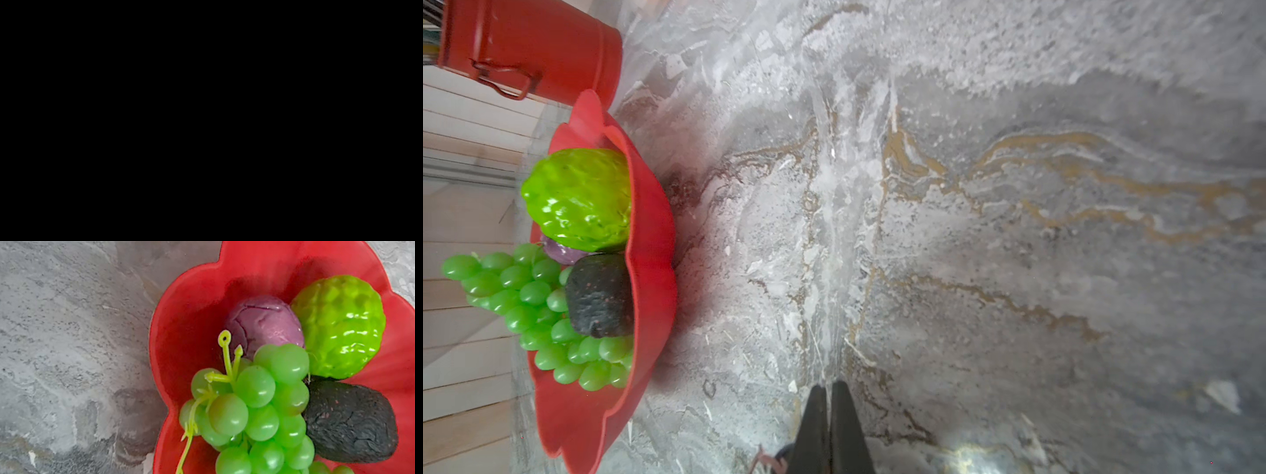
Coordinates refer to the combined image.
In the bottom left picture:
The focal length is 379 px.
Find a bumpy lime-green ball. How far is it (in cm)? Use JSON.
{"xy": [342, 325], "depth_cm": 25.1}
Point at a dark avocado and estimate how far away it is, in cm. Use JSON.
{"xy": [351, 421], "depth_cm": 25.7}
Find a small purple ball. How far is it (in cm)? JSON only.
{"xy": [263, 325], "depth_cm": 23.2}
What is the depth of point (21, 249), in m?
0.218
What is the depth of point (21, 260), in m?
0.217
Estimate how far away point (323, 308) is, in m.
0.255
